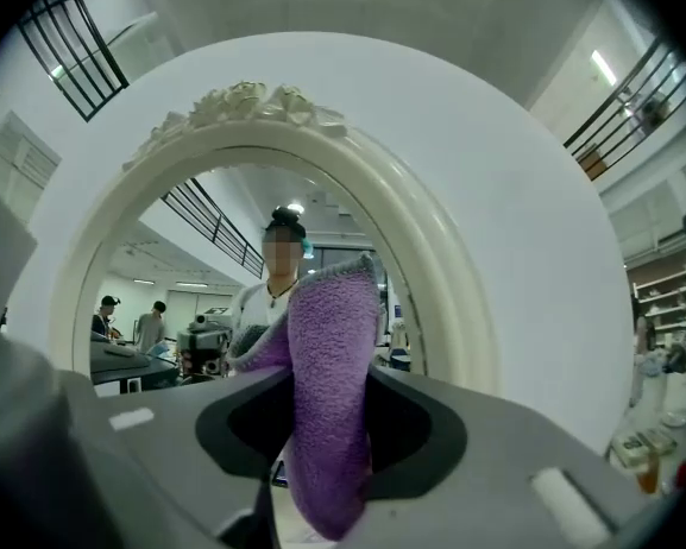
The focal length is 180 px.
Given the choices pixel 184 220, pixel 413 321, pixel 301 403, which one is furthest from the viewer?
pixel 184 220

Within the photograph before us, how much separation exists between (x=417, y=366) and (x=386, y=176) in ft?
0.503

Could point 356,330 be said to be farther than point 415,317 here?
No

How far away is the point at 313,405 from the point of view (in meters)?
0.080

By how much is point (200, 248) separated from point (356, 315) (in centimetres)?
387.7

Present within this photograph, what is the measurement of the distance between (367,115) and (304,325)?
8.53 inches

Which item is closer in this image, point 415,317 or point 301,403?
point 301,403

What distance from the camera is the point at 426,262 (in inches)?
4.62

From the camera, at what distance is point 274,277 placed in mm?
622

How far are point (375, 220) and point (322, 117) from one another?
11.9 cm

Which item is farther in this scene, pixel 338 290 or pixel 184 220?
pixel 184 220

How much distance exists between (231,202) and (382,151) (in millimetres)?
4846

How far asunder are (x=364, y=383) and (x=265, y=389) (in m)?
0.051

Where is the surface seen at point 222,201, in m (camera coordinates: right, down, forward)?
(-2.699, -1.684, 3.456)

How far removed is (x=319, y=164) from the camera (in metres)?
0.161

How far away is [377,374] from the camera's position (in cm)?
8.7

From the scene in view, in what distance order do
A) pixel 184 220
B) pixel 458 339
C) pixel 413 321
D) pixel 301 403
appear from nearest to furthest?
pixel 301 403
pixel 458 339
pixel 413 321
pixel 184 220

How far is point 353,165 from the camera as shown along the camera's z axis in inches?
5.49

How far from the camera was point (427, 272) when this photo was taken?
0.384 ft

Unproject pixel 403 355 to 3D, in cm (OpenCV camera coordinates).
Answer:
(127.0, 168.0, 345.1)

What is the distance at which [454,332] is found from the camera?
10.5cm

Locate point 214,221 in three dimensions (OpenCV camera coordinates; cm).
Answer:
(-273.7, -115.9, 327.8)

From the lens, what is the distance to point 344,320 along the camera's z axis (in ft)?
0.313
